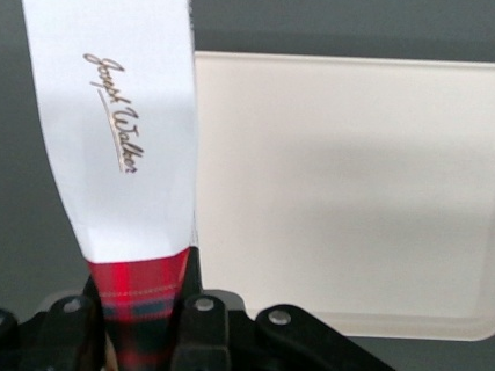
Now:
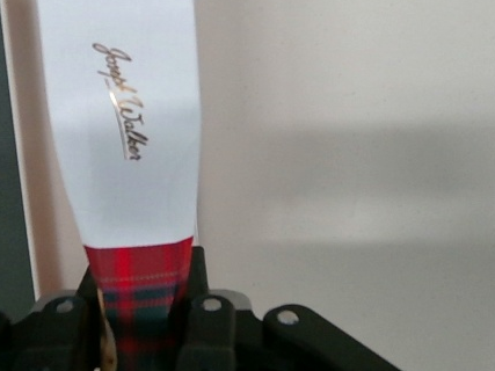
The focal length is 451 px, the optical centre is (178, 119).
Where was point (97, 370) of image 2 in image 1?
moved
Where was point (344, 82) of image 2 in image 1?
[269, 151]
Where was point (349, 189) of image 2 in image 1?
[268, 199]
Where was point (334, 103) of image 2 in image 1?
[264, 159]
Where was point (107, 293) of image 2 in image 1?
on the gripper
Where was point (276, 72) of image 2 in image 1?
[239, 143]
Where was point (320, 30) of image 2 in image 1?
[260, 126]
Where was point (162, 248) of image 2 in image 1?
moved
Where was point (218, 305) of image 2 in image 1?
on the gripper
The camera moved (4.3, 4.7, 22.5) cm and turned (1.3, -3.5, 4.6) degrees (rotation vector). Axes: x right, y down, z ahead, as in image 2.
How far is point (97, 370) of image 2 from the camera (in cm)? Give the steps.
In image 1: it moved, so can't triangulate
Depth by eye ≈ 12.8 cm
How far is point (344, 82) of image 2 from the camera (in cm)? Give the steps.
In image 1: (269, 151)
Lens distortion: small
Corrected for the turn = (269, 151) rotated by (-1.3, 3.5, -4.6) degrees = (301, 153)
Disparity in y = 153 - 82 = 71 px
Pixels from centre = 153 - 119 = 34 px
Depth = (focal length × move down - pixels from centre × move ahead) / disparity = (451 × 4.7 - 34 × 22.5) / 71 = (2119.7 - 765) / 71 = 1354.7 / 71 = 19.1 cm
